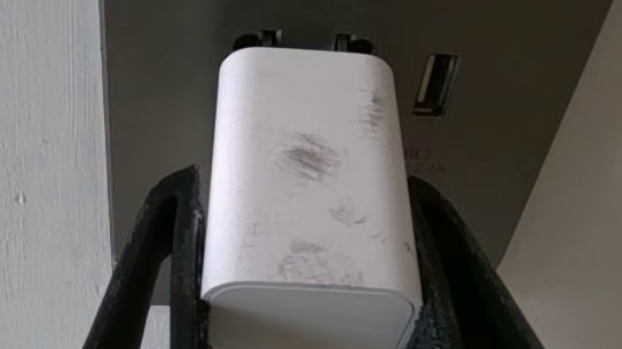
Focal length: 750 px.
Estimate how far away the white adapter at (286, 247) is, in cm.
10.4
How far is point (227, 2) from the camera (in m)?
0.127
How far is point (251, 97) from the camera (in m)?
0.118
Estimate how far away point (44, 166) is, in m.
0.159
